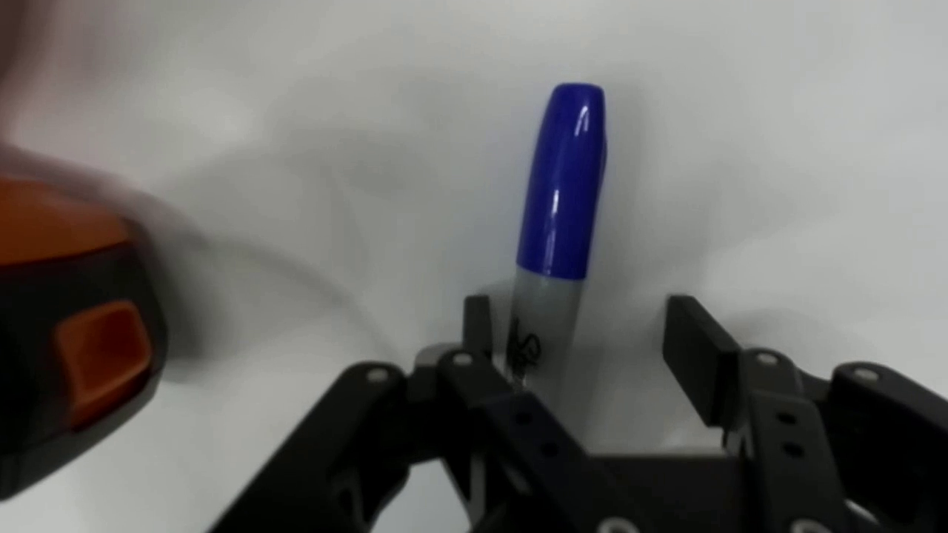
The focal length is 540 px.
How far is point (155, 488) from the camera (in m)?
0.17
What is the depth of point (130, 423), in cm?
16.8
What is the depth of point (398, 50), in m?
0.14
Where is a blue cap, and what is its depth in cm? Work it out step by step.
Location: (571, 143)
Endpoints: (549, 275), (582, 83)
Size in pixels = √((582 − 549)² + (275 − 83)²) = 195 px
Actual size ≈ 4.8 cm
Depth = focal length × actual size ÷ size in pixels = 540 × 4.8 ÷ 195 = 13.3 cm
